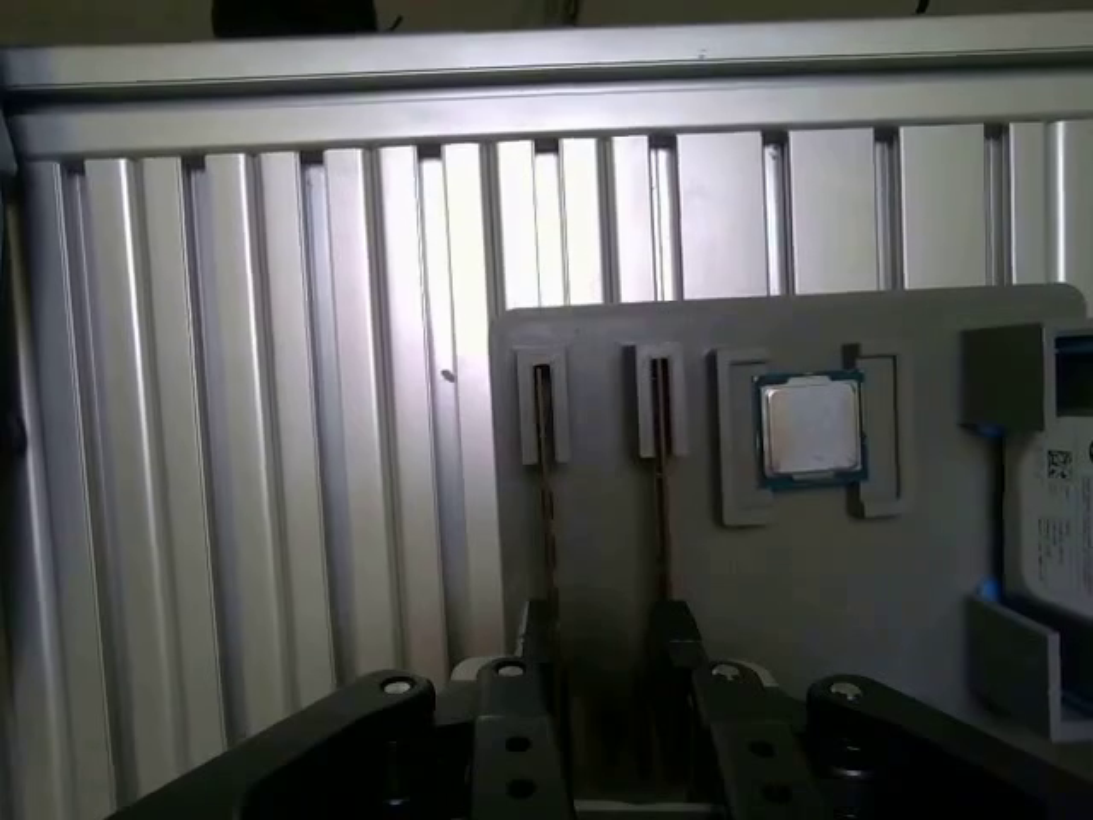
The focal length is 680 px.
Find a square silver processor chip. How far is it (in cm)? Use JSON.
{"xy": [810, 414], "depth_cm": 21.8}
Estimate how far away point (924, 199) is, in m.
0.23
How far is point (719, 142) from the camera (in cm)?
23.1
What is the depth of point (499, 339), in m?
0.23
